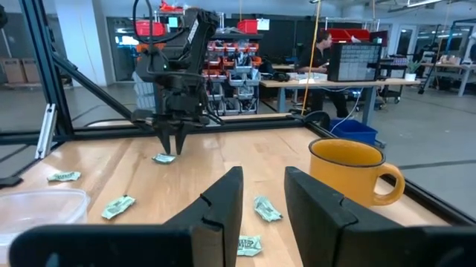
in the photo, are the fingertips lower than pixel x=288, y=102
Yes.
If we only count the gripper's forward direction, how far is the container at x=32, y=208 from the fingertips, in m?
0.210 meters.
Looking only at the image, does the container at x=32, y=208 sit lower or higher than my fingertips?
Lower.
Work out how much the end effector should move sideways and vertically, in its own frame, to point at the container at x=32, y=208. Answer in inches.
Left 13.1 inches; down 7.2 inches.
